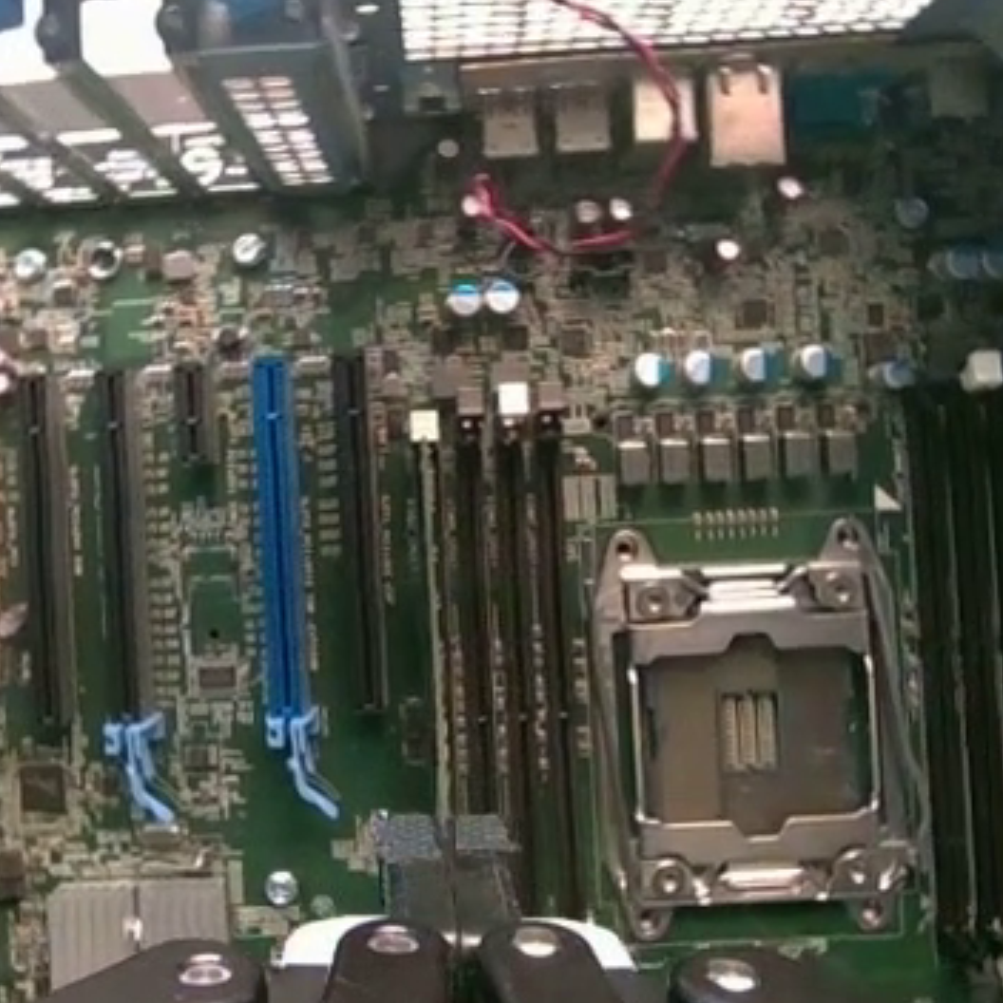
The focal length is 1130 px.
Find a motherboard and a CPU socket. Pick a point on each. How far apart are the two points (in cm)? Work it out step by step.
Motherboard: pixel (306, 539), depth ≈ 29.4 cm
CPU socket: pixel (742, 710), depth ≈ 28.5 cm
Difference in the image plane ≈ 11.9 cm
Depth difference = 29.4 − 28.5 = 0.9 cm
Distance = √(difference in the image plane² + depth difference²) = √(11.9² + 0.9²) = 11.9 cm
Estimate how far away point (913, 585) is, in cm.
28.6
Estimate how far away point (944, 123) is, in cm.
27.7
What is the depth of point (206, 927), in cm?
28.6
